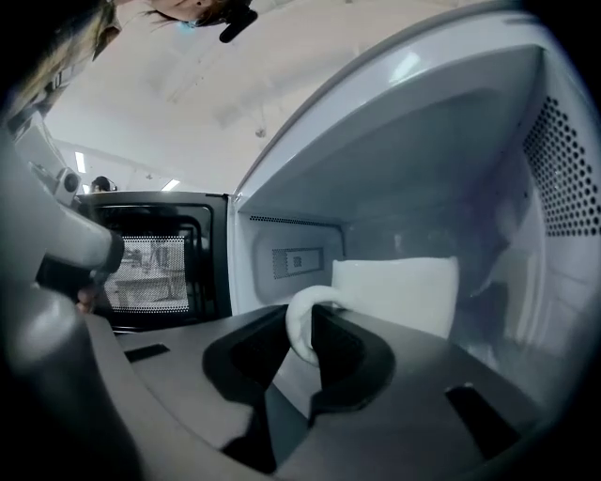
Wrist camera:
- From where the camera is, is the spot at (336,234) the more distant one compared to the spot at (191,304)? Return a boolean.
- True
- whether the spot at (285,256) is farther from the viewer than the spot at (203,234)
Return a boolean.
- True
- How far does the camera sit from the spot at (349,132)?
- About 6.4 cm.
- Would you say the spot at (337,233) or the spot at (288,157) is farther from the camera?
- The spot at (337,233).
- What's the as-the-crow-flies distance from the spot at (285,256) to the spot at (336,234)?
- About 14.9 cm.
